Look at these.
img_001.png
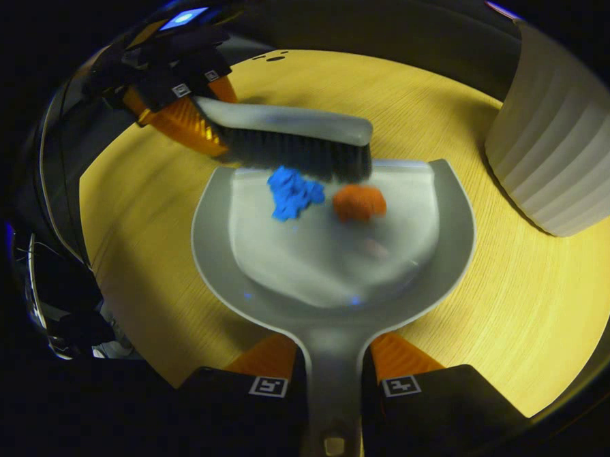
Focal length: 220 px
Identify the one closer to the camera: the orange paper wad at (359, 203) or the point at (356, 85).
the orange paper wad at (359, 203)
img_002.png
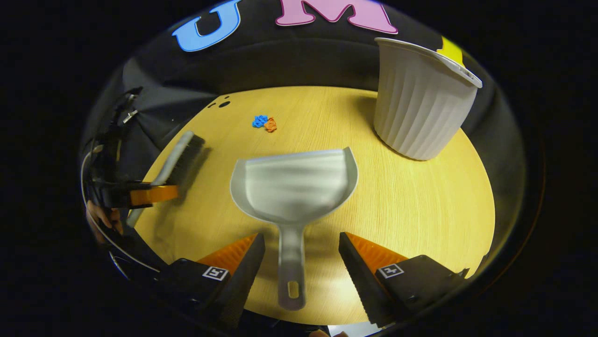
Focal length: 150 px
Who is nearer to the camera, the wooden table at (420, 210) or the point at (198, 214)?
the wooden table at (420, 210)
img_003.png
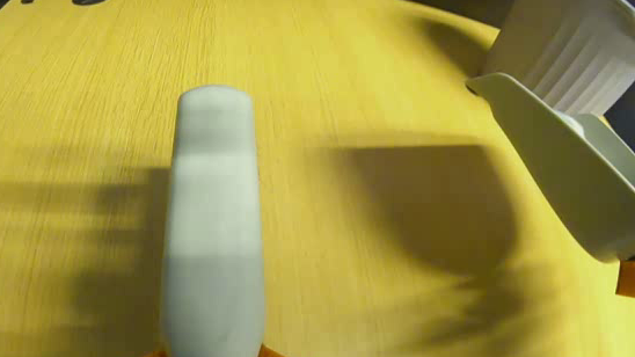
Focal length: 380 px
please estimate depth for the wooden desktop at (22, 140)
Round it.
0.24 m
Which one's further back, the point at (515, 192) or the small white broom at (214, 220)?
the point at (515, 192)
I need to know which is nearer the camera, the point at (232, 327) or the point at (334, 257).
the point at (232, 327)
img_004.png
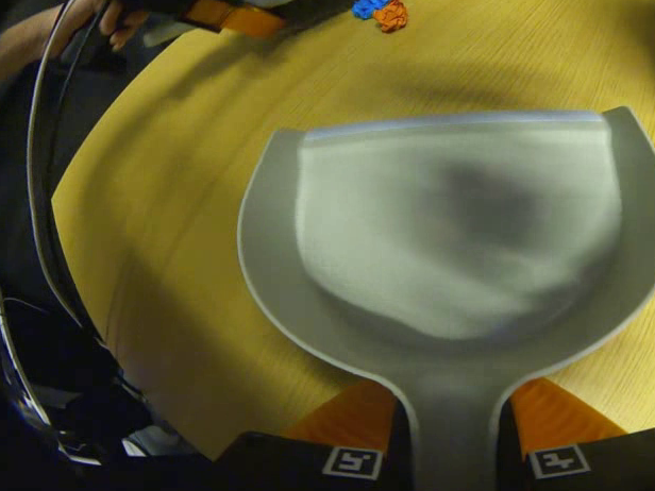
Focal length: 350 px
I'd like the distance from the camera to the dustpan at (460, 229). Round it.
0.15 m
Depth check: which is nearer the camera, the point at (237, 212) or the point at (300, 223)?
the point at (300, 223)
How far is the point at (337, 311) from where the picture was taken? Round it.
0.16 m
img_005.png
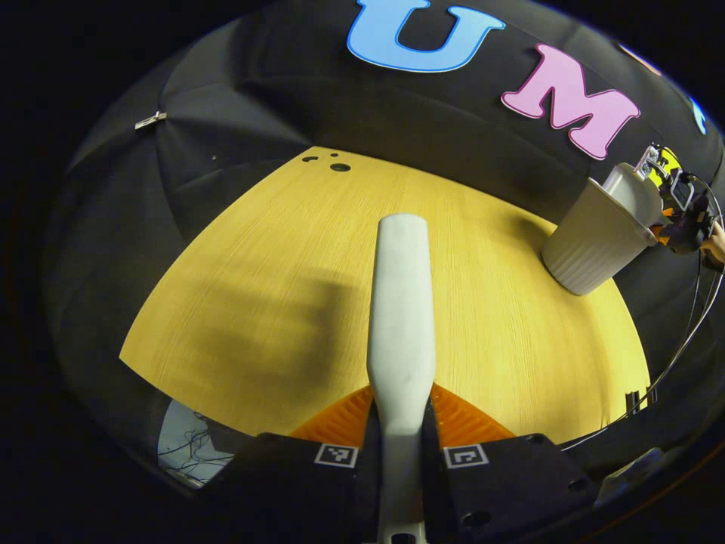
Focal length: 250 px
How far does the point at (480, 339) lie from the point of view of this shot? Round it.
0.30 m
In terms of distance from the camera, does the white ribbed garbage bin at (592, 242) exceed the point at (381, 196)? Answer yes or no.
no
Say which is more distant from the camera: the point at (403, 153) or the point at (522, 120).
the point at (403, 153)
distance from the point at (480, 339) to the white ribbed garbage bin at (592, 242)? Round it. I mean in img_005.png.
0.35 m
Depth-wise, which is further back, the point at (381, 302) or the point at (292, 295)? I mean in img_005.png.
the point at (292, 295)
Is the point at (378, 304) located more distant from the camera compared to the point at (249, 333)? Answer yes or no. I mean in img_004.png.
no
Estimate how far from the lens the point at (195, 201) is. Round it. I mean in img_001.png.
0.20 m
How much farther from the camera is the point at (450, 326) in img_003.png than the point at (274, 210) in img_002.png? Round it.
0.04 m
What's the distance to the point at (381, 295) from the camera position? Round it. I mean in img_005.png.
0.13 m
